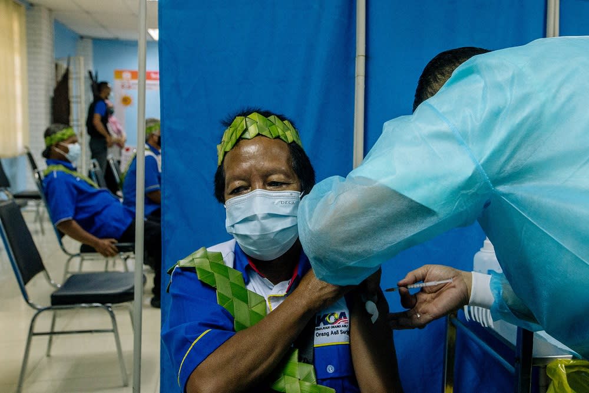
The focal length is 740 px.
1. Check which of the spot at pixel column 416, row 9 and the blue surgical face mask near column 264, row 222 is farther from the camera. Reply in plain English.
The spot at pixel column 416, row 9, by depth.
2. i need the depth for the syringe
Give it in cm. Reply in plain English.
Close to 139 centimetres.
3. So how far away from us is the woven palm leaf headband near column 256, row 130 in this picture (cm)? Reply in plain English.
Maybe 139 centimetres.
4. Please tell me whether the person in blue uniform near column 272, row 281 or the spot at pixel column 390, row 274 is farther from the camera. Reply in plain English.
The more distant is the spot at pixel column 390, row 274.
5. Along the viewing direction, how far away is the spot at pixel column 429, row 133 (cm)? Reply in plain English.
Approximately 98 centimetres.
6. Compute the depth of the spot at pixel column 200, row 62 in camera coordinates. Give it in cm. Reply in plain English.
Roughly 167 centimetres.
